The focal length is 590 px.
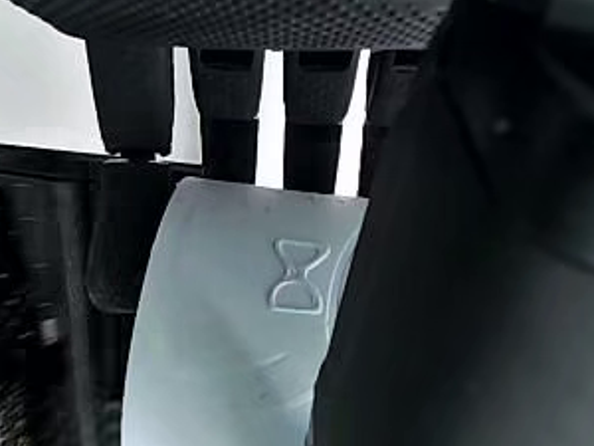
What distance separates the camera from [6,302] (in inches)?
19.25

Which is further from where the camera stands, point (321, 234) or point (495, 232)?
point (321, 234)

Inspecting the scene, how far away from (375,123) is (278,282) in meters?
0.046

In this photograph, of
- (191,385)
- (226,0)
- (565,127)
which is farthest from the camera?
(191,385)

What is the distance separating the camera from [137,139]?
0.132 meters

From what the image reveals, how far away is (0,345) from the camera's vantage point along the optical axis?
509 mm

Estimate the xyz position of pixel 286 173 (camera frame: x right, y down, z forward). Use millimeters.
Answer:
(-3, -14, 165)

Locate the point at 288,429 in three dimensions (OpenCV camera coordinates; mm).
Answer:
(-1, 36, 104)

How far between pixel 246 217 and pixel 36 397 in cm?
50.1

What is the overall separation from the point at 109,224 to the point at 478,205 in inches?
3.87

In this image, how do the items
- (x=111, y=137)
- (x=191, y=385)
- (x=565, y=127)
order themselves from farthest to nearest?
(x=111, y=137) → (x=191, y=385) → (x=565, y=127)

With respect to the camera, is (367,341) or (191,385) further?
(191,385)

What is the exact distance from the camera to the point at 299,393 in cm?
10.3

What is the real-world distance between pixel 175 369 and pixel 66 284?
0.399 meters

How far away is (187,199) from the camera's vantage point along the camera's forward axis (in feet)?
0.390

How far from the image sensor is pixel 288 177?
16.6 centimetres

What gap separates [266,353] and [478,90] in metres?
0.071

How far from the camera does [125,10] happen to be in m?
0.079

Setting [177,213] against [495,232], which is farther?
[177,213]

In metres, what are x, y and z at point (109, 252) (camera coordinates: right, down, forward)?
(-0.040, 0.006, 0.124)

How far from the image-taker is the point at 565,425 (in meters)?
0.047

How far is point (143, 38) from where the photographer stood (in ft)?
0.292

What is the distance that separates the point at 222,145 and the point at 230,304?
0.059 metres
